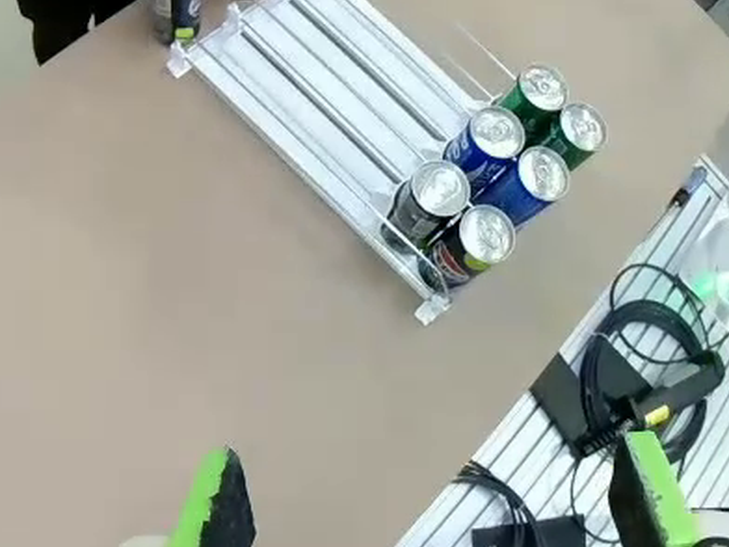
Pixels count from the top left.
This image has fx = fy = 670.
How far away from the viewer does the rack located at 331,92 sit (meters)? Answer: 0.700 m
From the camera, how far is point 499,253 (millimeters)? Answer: 563 mm
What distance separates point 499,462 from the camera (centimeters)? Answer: 79.3 cm
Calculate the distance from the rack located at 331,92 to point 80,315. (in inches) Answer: 13.5 in
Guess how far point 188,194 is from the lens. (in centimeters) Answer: 64.1 cm
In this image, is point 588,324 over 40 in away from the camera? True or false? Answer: false
